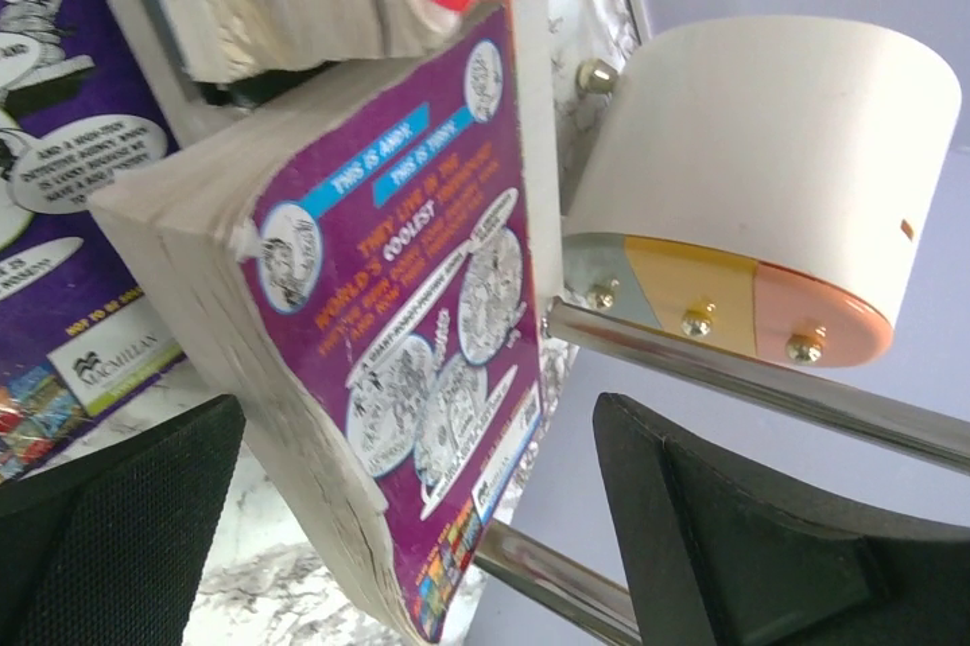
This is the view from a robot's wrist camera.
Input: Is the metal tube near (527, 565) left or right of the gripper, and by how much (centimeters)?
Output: That's 4.6 centimeters right.
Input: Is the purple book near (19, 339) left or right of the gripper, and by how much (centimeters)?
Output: That's 12.1 centimeters left.
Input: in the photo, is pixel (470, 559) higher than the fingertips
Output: No.
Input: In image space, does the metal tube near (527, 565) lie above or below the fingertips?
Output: In the image, the metal tube near (527, 565) is below the fingertips.
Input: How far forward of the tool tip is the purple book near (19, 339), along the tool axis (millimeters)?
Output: Roughly 30 millimeters.
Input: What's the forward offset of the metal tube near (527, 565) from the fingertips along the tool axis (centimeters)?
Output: Approximately 0.6 centimeters.
